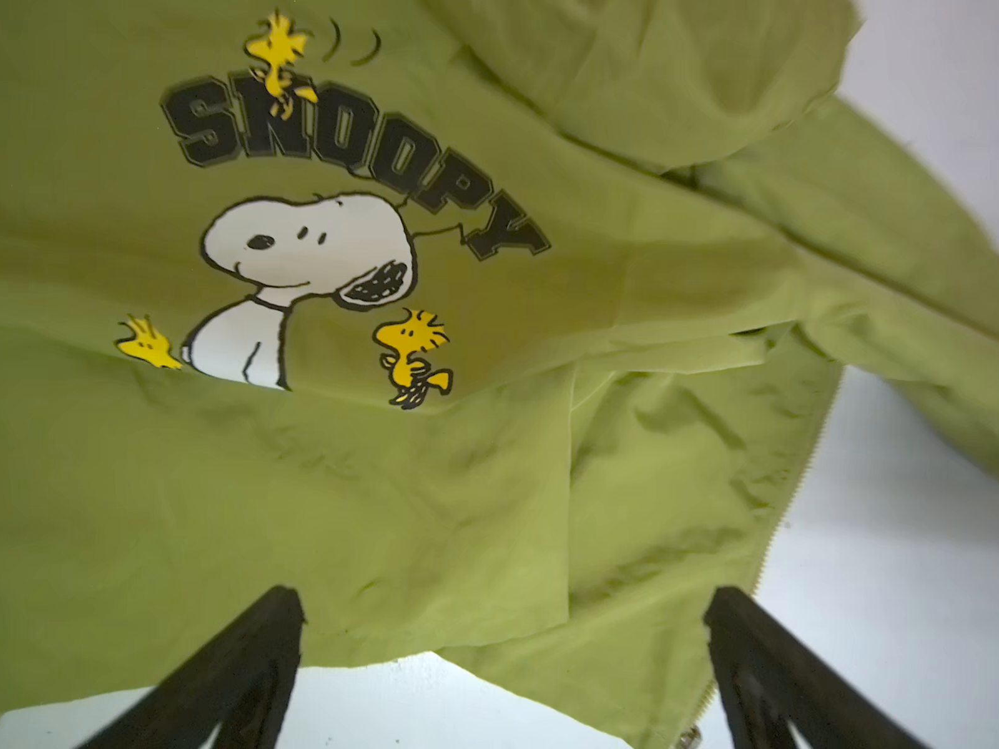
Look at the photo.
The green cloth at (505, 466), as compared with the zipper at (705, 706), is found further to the left in the image.
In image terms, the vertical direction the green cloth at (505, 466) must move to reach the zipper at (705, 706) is down.
